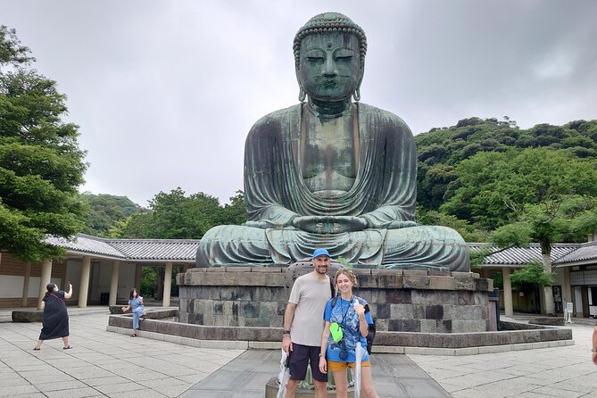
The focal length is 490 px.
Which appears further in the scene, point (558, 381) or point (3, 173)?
point (3, 173)

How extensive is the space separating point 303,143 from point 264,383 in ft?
21.2

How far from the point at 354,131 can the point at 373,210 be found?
178cm

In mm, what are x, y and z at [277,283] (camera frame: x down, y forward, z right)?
(1382, 7961, -336)

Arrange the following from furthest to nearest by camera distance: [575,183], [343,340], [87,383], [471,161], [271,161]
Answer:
[471,161] → [575,183] → [271,161] → [87,383] → [343,340]

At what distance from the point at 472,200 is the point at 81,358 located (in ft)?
112

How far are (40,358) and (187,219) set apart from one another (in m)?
24.9

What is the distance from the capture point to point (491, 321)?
9180mm

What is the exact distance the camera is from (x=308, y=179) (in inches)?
408

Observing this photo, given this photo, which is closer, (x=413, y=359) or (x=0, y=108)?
(x=413, y=359)

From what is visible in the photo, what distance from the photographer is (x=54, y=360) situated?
20.7 ft

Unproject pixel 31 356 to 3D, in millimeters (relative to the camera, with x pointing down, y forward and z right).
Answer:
(2159, 6656, -3657)

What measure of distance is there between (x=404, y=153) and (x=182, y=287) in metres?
5.35

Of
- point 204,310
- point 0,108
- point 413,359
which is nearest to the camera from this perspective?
point 413,359

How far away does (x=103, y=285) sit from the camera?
89.0 feet

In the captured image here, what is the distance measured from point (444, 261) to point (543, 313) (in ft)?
59.2

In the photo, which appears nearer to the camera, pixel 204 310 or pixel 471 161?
pixel 204 310

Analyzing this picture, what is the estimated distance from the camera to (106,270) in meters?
27.3

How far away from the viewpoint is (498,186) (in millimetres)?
33500

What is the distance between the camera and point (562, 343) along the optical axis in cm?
884

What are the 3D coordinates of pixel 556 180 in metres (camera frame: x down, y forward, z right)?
(-1.18, 31.34, 16.65)

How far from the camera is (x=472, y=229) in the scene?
107ft

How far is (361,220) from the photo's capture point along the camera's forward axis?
362 inches
